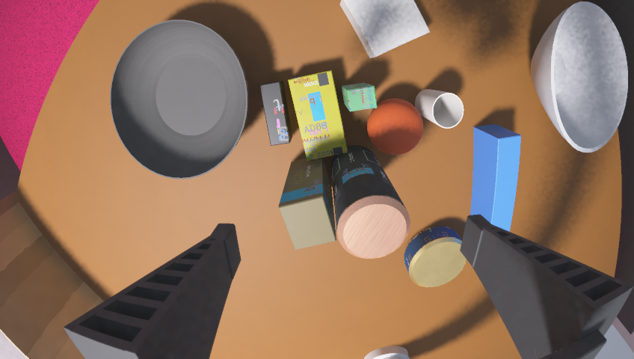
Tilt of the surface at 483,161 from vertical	0 degrees
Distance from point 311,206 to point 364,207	5 cm
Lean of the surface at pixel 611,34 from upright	17 degrees
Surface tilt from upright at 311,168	0 degrees
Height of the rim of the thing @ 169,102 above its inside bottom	4 cm
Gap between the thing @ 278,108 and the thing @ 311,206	3 cm
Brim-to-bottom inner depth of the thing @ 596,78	8 cm
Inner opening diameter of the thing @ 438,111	3 cm
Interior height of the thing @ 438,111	5 cm
